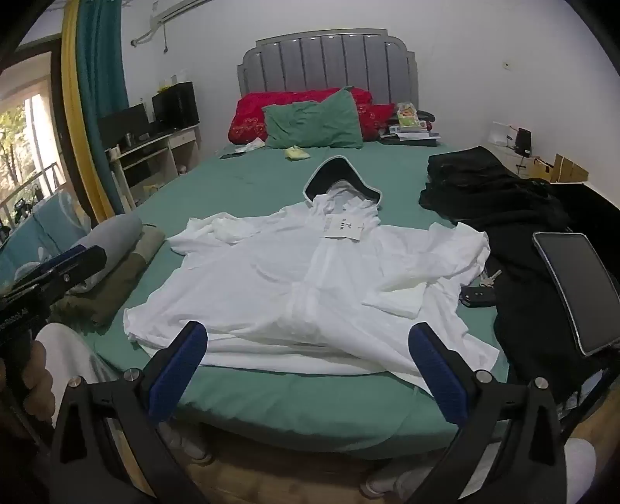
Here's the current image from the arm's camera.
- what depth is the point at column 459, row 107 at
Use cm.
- 141.8 centimetres.
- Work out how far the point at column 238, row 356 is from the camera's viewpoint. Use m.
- 0.293 metres.
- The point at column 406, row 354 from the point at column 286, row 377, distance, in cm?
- 14.7 centimetres.
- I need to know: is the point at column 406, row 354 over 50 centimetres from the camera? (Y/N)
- N.
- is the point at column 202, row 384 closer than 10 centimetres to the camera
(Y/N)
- N.
